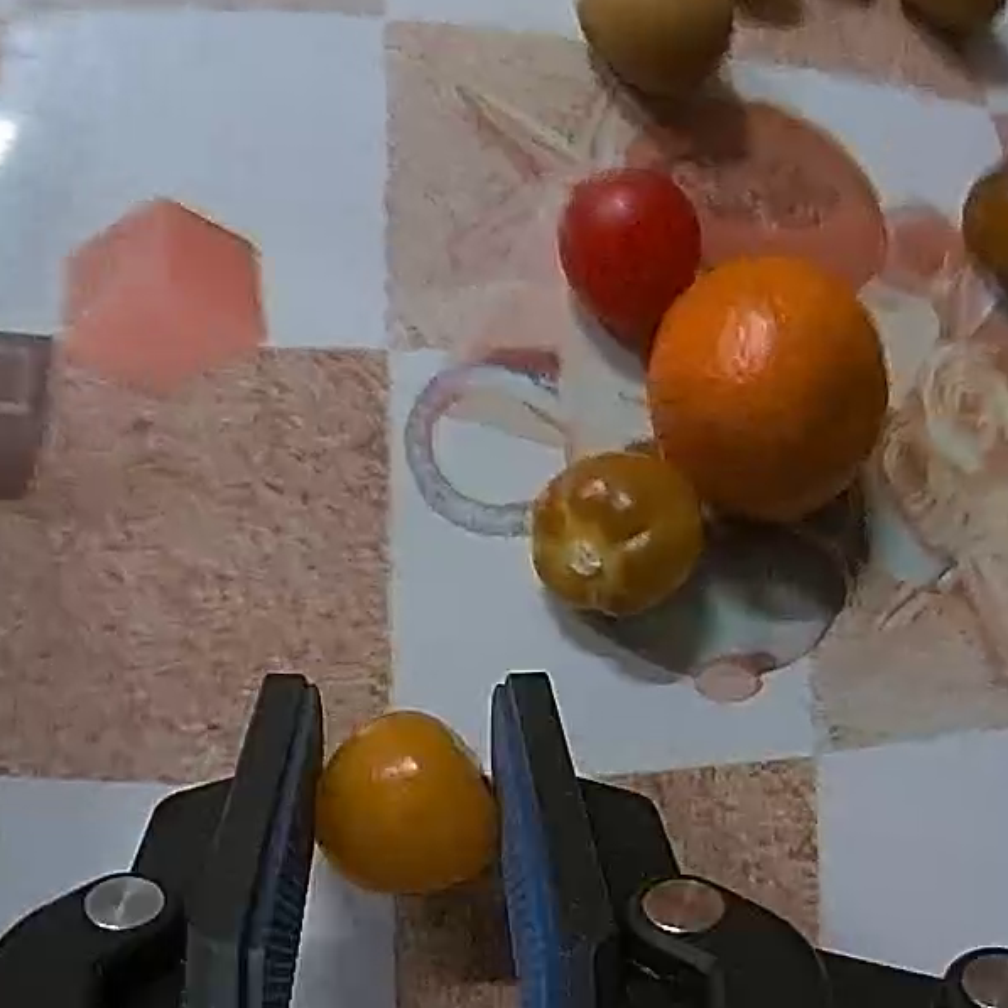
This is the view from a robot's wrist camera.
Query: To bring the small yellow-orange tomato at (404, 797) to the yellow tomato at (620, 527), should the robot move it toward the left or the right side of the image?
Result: right
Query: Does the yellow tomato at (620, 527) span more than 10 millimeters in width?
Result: Yep.
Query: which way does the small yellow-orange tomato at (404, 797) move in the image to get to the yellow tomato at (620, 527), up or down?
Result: up
